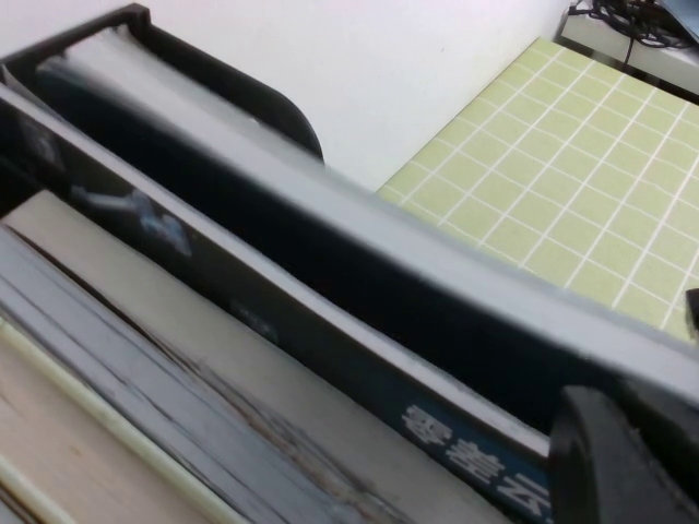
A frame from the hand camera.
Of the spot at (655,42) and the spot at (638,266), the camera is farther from the spot at (655,42).
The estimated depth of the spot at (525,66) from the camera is 82.9 cm.
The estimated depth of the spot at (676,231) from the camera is 65.3 cm.
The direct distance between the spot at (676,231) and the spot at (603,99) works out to 22.4 cm.
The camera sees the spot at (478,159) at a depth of 68.9 cm.
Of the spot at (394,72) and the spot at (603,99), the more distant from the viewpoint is the spot at (603,99).
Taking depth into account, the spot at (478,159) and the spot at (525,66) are 21.5 cm apart.
